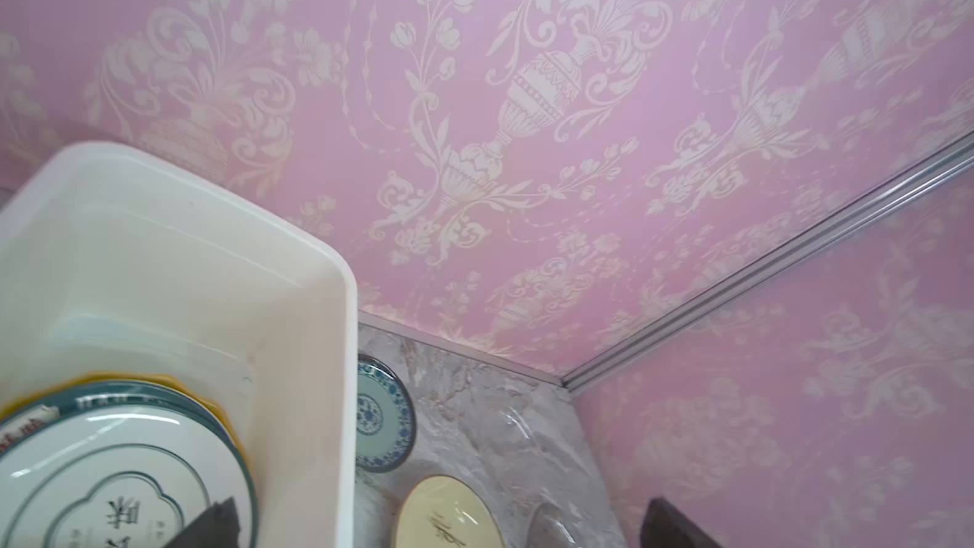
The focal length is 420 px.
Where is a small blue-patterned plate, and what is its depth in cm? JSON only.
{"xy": [384, 399], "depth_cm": 58.3}
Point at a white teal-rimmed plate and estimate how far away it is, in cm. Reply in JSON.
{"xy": [88, 495], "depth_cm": 28.5}
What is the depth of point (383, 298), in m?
0.666
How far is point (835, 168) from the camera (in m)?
0.643
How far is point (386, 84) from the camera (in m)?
0.424
